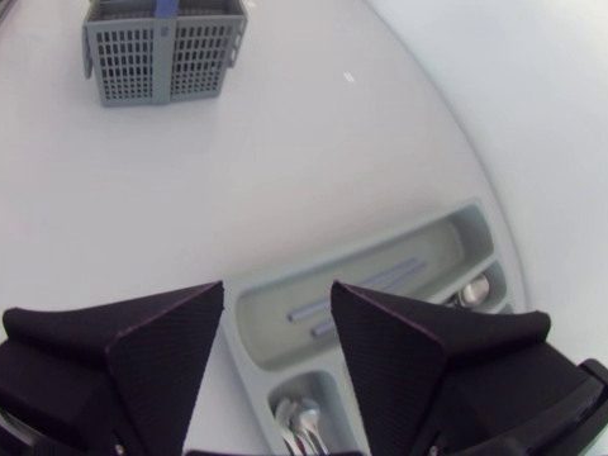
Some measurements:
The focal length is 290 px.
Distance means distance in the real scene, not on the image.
Prompt: What distance is there between point <304, 27> and point <215, 318>?
Response: around 51.1 centimetres

Prompt: For this photo, is point <271, 18> or point <232, 236> closer to the camera?
Response: point <232, 236>

Prompt: Report the depth value at point <215, 318>.
Response: around 11.0 centimetres

